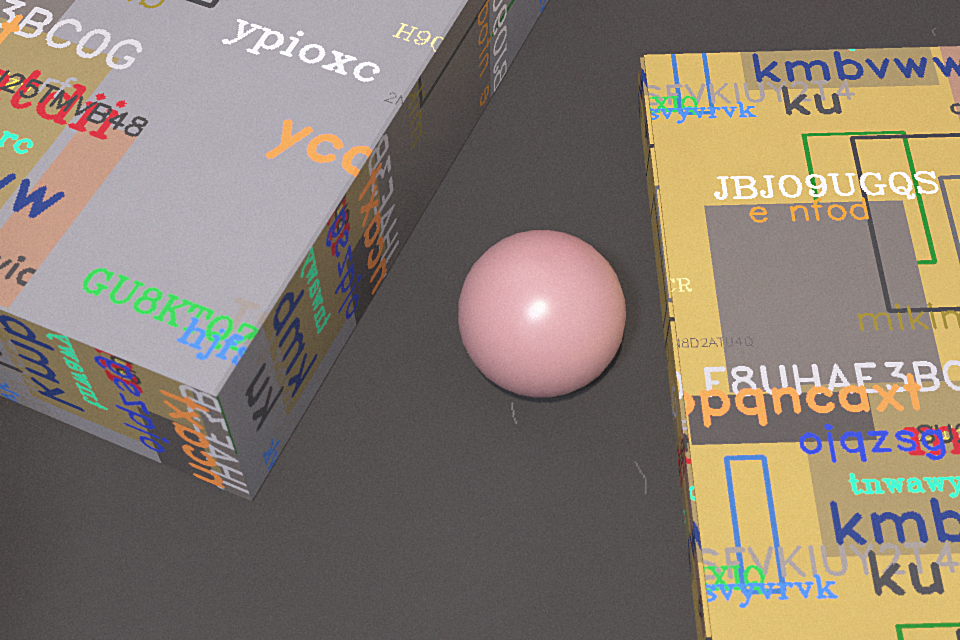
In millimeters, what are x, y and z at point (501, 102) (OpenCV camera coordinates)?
(6, -61, 402)

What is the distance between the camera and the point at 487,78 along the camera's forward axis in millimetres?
393

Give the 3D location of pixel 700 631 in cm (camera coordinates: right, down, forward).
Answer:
(4.8, 6.8, 31.1)

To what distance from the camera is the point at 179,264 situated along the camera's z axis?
0.311 m

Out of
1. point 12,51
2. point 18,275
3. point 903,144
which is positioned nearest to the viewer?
point 18,275

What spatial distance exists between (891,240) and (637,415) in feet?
0.257

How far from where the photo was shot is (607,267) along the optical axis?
0.332m

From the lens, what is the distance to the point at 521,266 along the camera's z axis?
323mm

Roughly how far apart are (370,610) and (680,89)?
0.163 metres

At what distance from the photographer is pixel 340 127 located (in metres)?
0.332

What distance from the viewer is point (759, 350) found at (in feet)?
1.115

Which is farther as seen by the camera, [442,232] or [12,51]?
[442,232]

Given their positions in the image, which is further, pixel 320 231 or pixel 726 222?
pixel 726 222

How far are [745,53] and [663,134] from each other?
0.038 metres

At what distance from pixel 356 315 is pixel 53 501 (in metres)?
0.085

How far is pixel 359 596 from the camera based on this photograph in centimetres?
32.2

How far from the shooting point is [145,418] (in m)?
0.321
